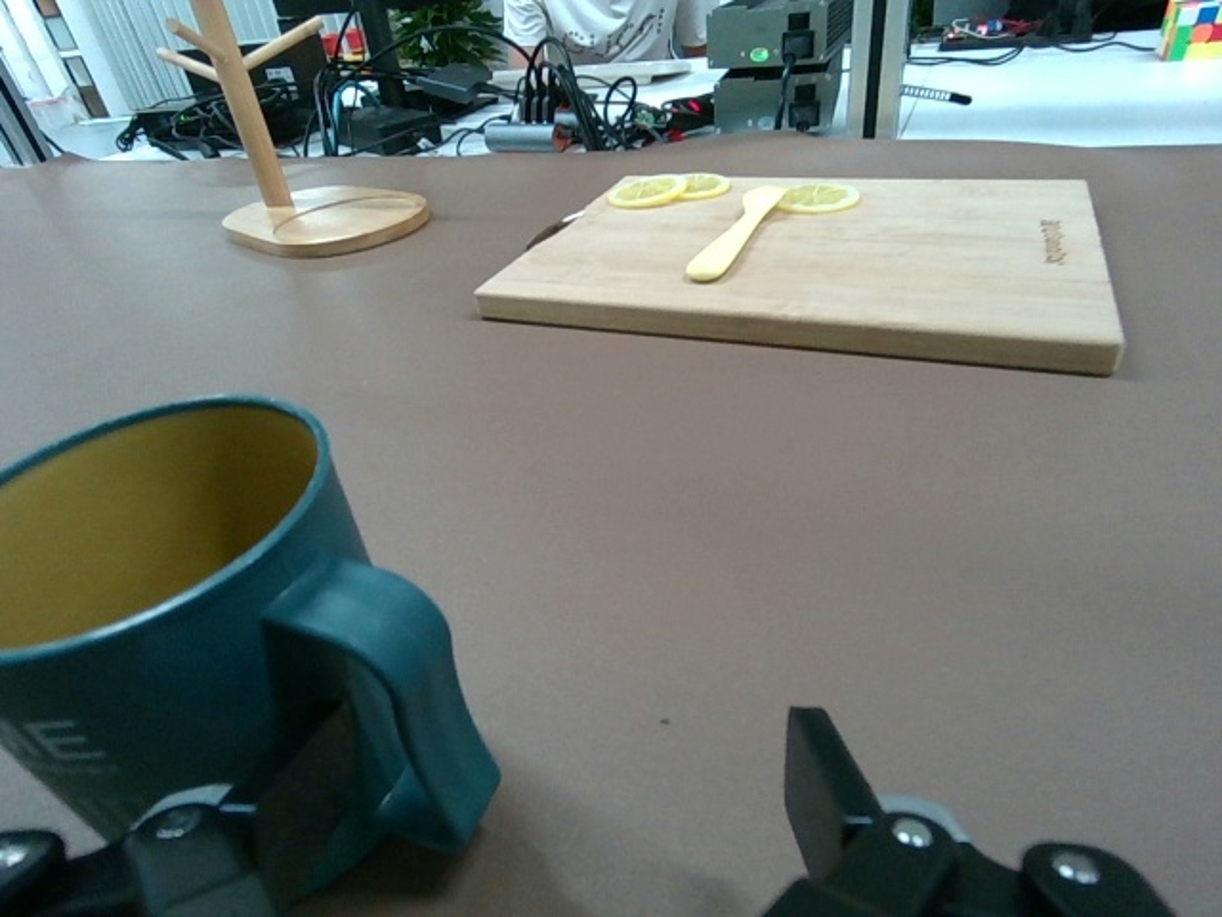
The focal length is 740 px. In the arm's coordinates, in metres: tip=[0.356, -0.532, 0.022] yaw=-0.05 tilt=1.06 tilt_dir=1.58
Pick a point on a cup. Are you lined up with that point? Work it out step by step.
Cup: at (193, 597)
Spot straight below the gripper: (590, 826)
Offset right in the image: about -0.052 m
Offset up in the image: about -0.012 m (as if seen from straight overhead; perspective puts the point's pixel above the landing spot)
Image right, in the arm's axes = (cos(yaw), sin(yaw)) = (cos(-0.05), sin(-0.05)) = (0.999, -0.050)
Image up, in the arm's axes = (-sin(yaw), cos(yaw)) = (0.050, 0.999)
Move = offset right * image right + offset up * image up = -0.052 * (0.999, -0.050) + (-0.012) * (0.050, 0.999) = (-0.053, -0.009) m
Target = tip + move = (0.356, -0.532) + (-0.053, -0.009) = (0.303, -0.541) m
Length of the move = sqrt((-0.053)^2 + (-0.009)^2) = 0.054 m
Lined up (within 0.02 m)? 0.054 >= 0.02, so no
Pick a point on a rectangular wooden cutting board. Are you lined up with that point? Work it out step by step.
Rectangular wooden cutting board: at (944, 268)
Spot straight below the gripper: (590, 826)
Offset right in the image: about 0.186 m
Offset up in the image: about 0.283 m
Image right, in the arm's axes = (cos(yaw), sin(yaw)) = (cos(-0.05), sin(-0.05)) = (0.999, -0.050)
Image up, in the arm's axes = (-sin(yaw), cos(yaw)) = (0.050, 0.999)
Move = offset right * image right + offset up * image up = 0.186 * (0.999, -0.050) + 0.283 * (0.050, 0.999) = (0.200, 0.273) m
Target = tip + move = (0.356, -0.532) + (0.200, 0.273) = (0.556, -0.259) m
Length of the move = sqrt(0.200^2 + 0.273^2) = 0.338 m
Lined up (within 0.02 m)? 0.338 >= 0.02, so no
